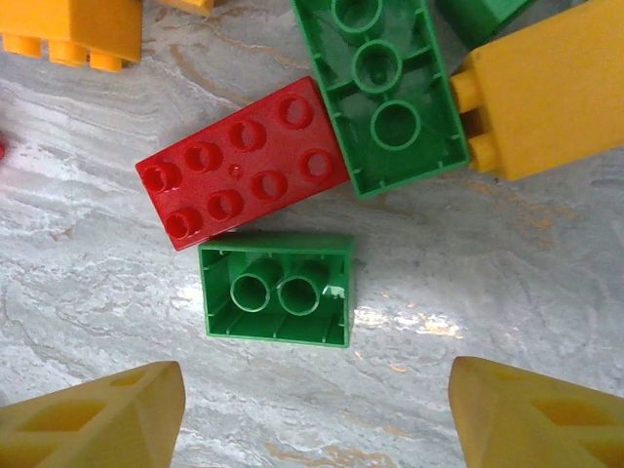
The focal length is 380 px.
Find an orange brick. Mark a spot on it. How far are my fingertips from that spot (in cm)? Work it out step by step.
Where the fingertips would meet: at (317, 378), depth ≈ 9.3 cm
Orange brick: at (546, 92), depth ≈ 8.4 cm
Ahead = object depth - fingertip depth = 8.4 - 9.3 = -0.9 cm
Right of the fingertips ≈ 5.1 cm
Down from the fingertips ≈ -6.7 cm
Total distance = sqrt(ahead^2 + right^2 + down^2) = sqrt((-0.9)^2 + 5.1^2 + (-6.7)^2) = 8.5 cm
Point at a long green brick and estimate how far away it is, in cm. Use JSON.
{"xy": [385, 92], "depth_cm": 10.1}
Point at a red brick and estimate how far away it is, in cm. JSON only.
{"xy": [244, 175], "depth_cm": 11.5}
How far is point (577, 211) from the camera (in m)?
0.12
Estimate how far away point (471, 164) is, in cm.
10.3
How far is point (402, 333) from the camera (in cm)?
13.8
